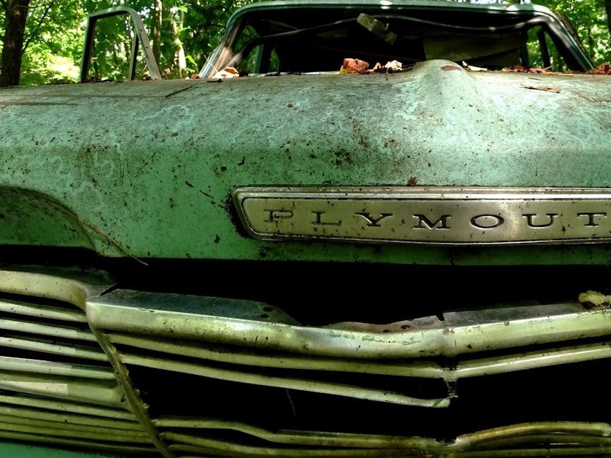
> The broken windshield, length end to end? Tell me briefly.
I make the broken windshield about 130 centimeters.
